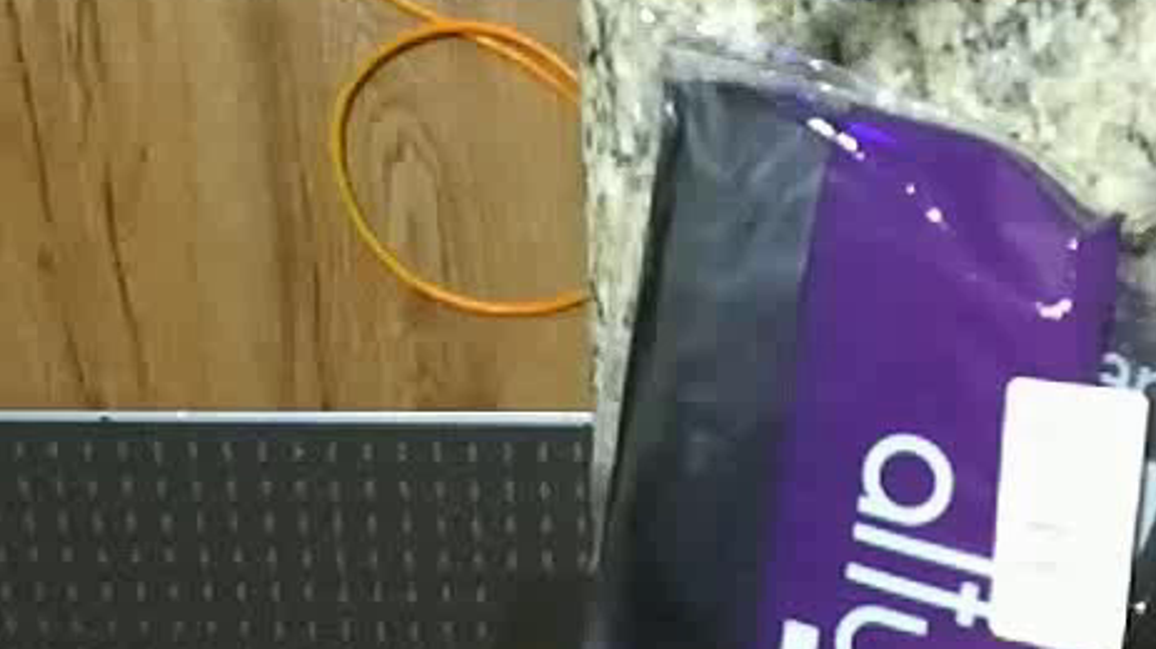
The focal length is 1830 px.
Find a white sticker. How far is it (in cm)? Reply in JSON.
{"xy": [1072, 520], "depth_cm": 33.9}
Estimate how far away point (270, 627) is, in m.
1.330
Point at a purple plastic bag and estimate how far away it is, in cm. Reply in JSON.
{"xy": [935, 562], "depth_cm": 35.1}
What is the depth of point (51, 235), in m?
1.248
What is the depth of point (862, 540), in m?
0.355
